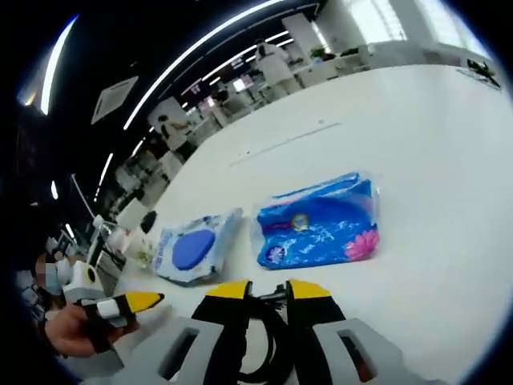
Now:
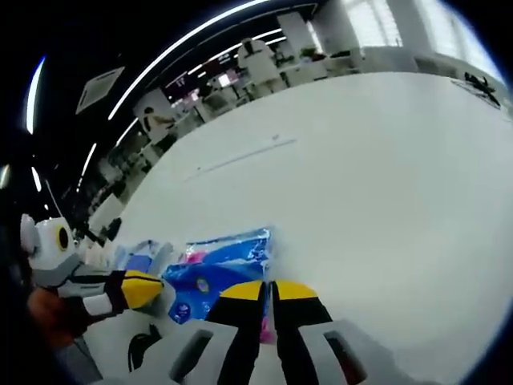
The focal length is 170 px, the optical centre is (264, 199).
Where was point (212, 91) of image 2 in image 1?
[229, 95]
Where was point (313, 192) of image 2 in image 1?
[369, 153]
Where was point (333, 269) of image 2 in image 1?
[402, 197]
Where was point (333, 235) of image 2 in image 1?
[393, 177]
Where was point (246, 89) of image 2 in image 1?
[261, 92]
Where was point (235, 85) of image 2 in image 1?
[250, 89]
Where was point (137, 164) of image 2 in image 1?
[156, 171]
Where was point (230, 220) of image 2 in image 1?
[302, 181]
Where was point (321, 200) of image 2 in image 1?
[376, 157]
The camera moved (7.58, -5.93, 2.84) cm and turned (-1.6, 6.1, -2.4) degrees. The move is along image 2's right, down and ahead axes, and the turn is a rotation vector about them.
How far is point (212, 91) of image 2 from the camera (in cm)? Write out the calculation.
Match in image 1: (229, 95)
Lens distortion: too large to triangulate
Depth ≈ 207.8 cm
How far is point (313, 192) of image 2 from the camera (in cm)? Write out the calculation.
Match in image 1: (369, 153)
Lens distortion: too large to triangulate
Depth ≈ 19.5 cm
